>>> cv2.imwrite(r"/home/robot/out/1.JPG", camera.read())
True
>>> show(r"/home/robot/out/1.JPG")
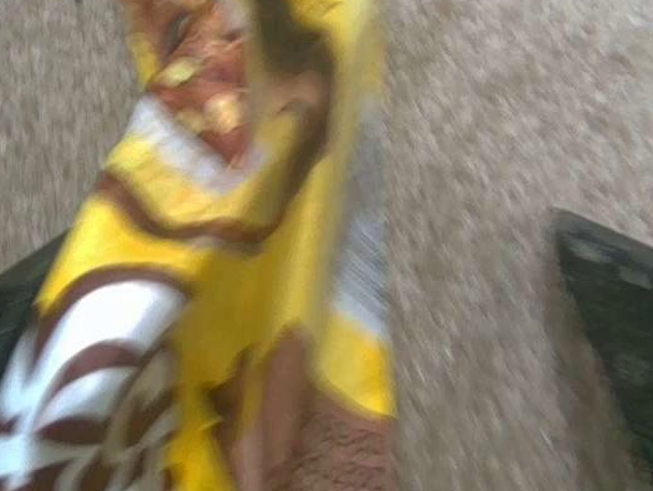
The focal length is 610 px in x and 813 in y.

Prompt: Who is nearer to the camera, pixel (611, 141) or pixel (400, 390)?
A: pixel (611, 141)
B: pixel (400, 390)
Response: B

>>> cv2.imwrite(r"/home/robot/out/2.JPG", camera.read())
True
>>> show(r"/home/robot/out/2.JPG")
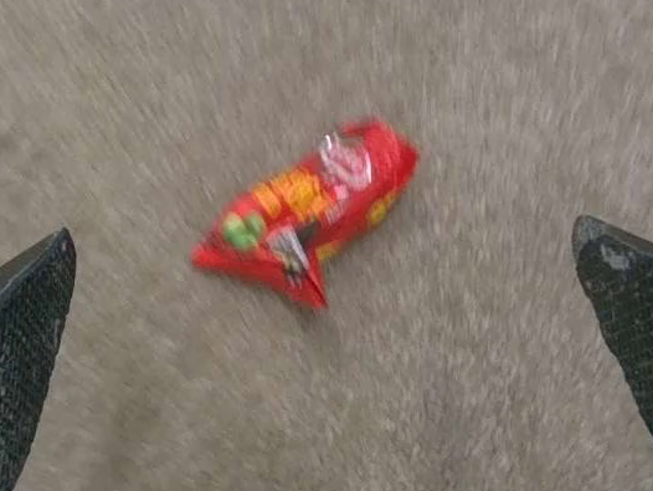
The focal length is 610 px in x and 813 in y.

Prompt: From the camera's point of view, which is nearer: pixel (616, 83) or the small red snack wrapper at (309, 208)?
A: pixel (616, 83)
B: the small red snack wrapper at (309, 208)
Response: B

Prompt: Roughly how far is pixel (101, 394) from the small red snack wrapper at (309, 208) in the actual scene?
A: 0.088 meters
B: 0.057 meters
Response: A

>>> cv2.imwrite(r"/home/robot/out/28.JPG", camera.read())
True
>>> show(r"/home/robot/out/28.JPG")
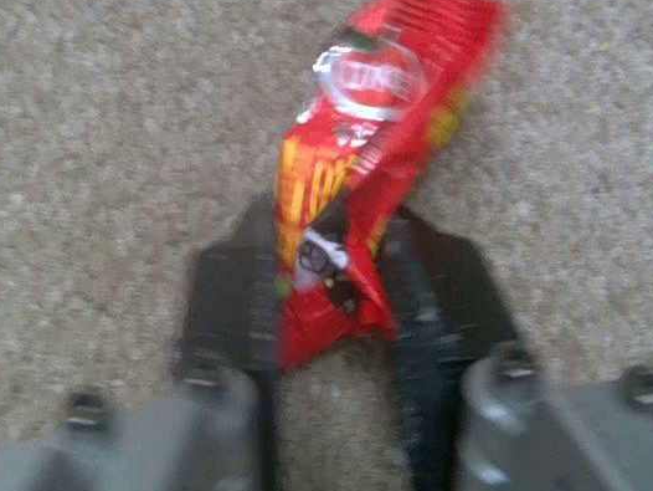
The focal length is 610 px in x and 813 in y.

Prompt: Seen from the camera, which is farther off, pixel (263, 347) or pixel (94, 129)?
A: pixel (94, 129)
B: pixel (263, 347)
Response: A

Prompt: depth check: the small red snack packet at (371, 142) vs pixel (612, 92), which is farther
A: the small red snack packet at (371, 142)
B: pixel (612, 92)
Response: B

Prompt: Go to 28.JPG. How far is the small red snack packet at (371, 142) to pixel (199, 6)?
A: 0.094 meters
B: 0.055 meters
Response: B

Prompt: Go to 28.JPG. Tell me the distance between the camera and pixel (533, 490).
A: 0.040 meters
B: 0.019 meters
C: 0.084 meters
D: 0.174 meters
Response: C

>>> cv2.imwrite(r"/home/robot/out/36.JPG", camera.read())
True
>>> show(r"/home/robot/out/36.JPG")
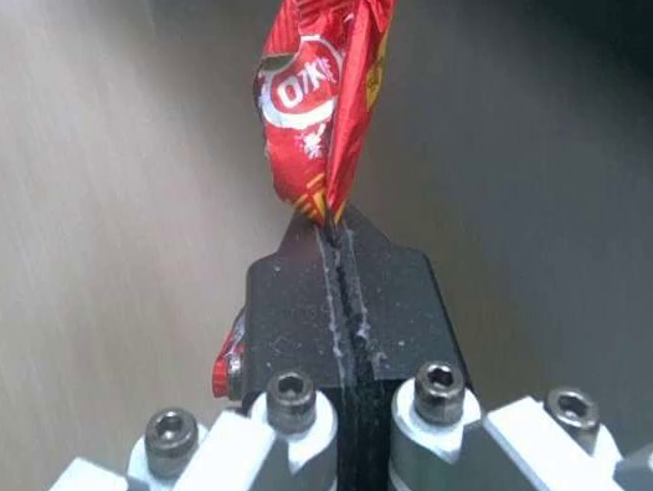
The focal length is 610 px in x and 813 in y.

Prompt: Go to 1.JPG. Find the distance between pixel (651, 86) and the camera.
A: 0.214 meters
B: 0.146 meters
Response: B

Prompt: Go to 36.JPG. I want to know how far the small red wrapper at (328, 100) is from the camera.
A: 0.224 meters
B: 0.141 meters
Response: B

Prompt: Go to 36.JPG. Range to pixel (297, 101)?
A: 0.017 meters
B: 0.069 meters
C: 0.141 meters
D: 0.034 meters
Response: C

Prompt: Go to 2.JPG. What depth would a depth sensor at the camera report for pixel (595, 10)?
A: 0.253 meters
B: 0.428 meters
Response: A

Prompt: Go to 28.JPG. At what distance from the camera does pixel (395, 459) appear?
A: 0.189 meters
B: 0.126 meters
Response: B

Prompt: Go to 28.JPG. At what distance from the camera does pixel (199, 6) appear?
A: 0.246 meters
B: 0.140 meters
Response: B

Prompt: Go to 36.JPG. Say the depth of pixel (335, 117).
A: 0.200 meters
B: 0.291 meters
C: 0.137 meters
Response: C

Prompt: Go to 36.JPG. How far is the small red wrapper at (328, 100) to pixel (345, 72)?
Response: 0.006 meters

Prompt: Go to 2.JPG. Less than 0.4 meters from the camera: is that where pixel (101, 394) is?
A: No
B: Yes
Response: B

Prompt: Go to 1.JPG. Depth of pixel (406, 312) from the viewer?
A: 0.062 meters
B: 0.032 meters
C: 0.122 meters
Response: C

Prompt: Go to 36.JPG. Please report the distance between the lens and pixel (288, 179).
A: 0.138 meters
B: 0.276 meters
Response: A

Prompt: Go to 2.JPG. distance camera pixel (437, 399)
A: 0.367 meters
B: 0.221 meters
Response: B

